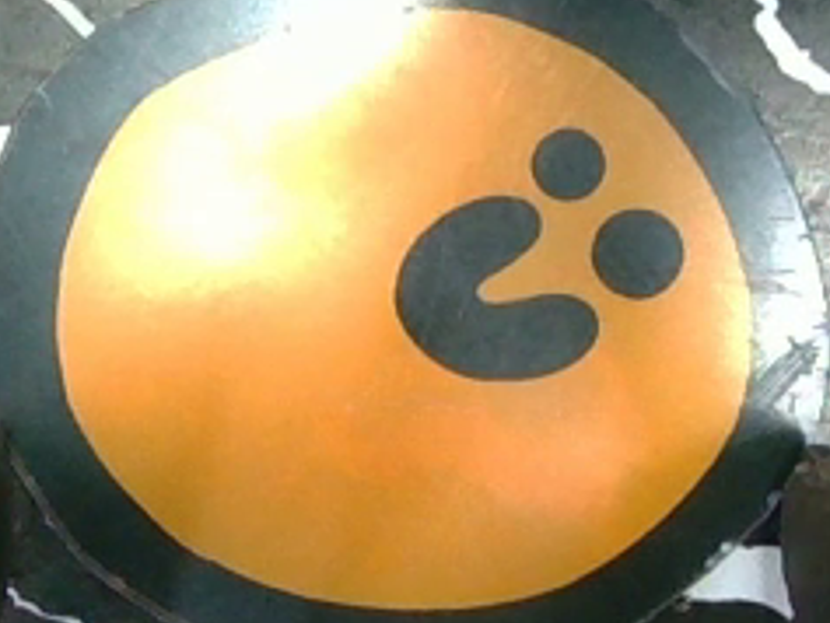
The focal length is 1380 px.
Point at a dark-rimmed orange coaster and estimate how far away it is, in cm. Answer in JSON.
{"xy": [404, 313], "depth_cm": 14.9}
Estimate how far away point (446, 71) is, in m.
0.15
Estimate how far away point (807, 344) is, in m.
0.15
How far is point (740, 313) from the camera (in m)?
0.15
